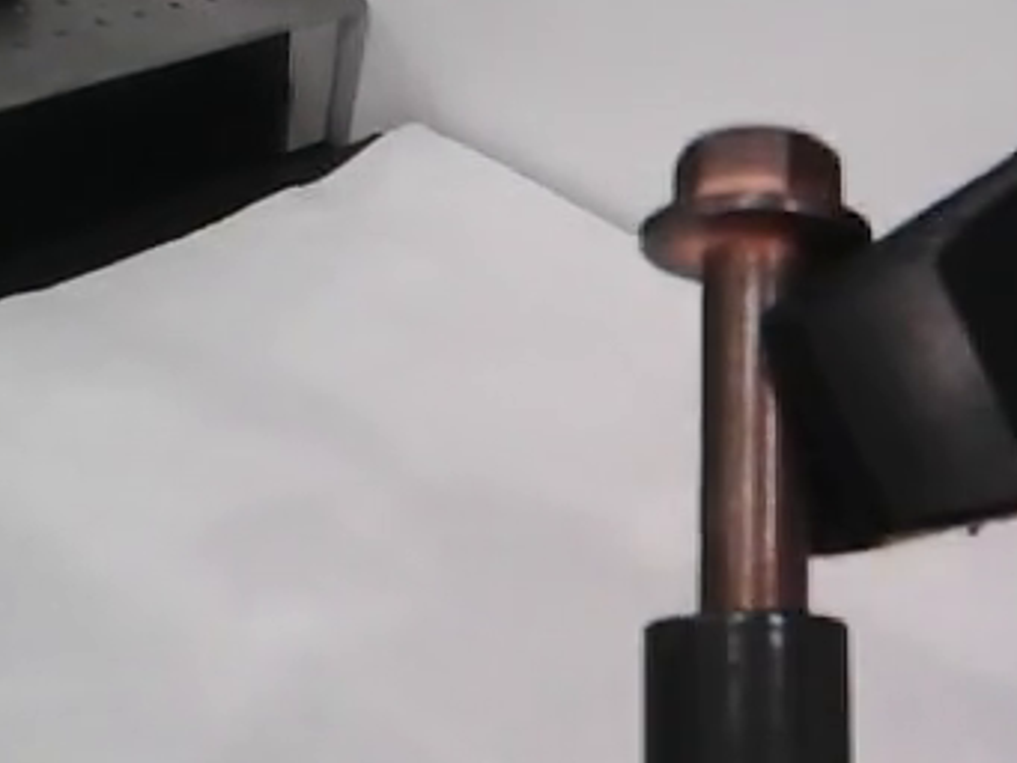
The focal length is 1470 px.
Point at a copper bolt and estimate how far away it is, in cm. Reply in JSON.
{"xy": [759, 210], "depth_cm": 12.5}
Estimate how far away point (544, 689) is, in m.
0.52
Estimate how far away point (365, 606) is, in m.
0.52
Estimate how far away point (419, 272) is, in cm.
69.7
